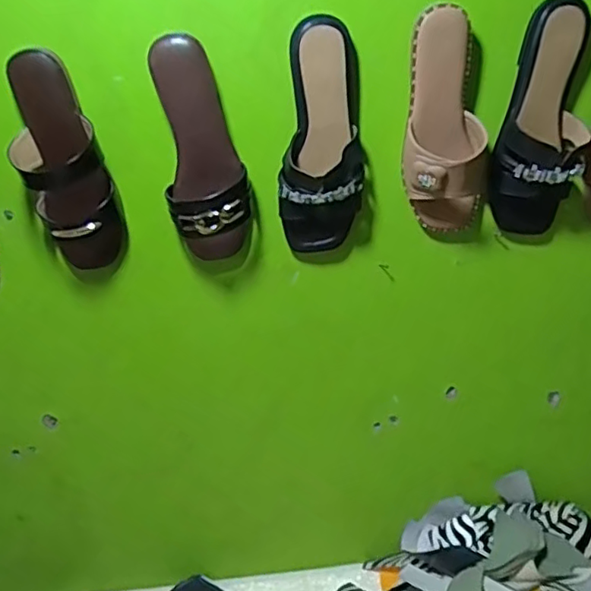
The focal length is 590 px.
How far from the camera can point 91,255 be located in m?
0.690

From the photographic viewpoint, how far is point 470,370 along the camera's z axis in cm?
81.4

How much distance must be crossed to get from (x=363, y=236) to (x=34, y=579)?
0.748m

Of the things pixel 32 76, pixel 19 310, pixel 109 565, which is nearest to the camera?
pixel 32 76

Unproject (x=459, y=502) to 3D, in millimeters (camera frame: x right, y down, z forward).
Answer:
(253, 319, 914)

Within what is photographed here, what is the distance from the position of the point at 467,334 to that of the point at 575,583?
34.9cm

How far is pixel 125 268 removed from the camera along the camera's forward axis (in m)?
0.717

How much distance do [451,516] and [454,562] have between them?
6.4 cm

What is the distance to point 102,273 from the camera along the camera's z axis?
0.719 m

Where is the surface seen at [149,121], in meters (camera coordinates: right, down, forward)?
(-0.157, -0.187, 0.637)

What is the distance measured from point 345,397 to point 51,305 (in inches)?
16.02

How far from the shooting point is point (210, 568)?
0.945 metres

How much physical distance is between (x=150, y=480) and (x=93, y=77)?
0.561 m

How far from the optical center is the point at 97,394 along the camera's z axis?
81.3 centimetres

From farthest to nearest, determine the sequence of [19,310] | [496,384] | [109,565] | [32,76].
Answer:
[109,565], [496,384], [19,310], [32,76]

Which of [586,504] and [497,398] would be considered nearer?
[497,398]

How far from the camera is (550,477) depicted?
3.045 feet

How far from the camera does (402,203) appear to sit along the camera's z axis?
69.9 centimetres

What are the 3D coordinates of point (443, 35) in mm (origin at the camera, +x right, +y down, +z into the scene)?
(148, -261, 596)

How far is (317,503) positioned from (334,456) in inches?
3.65

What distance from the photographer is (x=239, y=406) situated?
814 millimetres

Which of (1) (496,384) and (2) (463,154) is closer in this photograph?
(2) (463,154)

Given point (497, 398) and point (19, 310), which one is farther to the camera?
point (497, 398)
